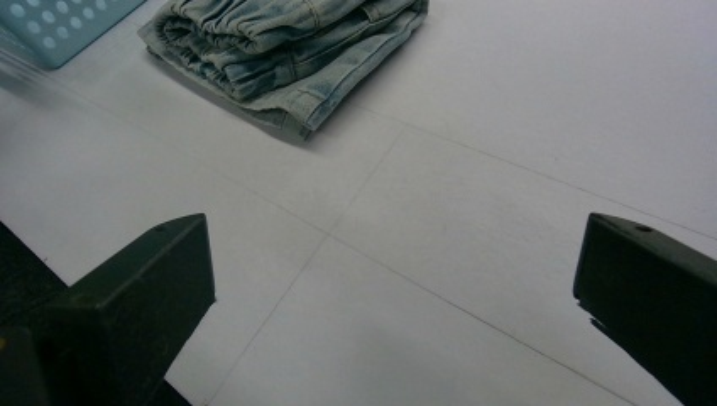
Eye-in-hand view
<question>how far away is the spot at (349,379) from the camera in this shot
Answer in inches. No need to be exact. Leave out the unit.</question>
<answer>7</answer>
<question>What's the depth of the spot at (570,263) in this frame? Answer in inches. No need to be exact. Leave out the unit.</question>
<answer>7</answer>
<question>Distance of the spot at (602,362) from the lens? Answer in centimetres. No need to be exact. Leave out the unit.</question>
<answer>16</answer>
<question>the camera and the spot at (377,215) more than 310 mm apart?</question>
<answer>No</answer>
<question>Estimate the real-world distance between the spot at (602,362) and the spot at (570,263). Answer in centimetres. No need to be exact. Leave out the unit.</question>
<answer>5</answer>
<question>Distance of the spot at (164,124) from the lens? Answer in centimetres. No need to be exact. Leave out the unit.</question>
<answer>28</answer>
